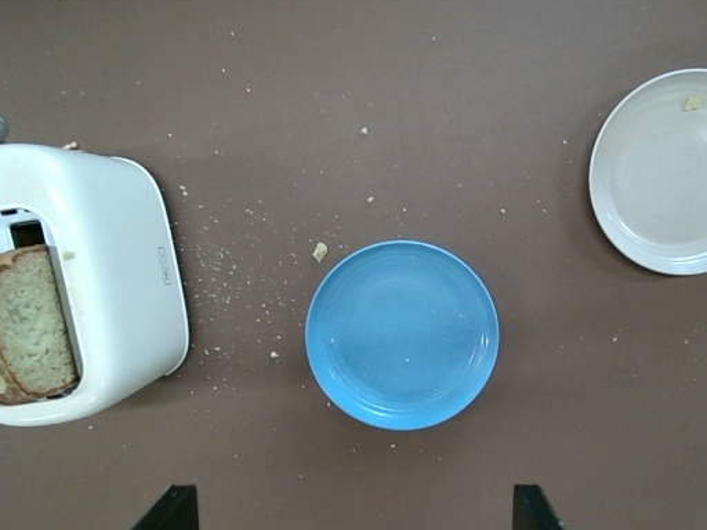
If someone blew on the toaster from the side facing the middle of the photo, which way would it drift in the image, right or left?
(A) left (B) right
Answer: (A) left
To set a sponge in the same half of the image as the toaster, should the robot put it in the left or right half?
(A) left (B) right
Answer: (A) left
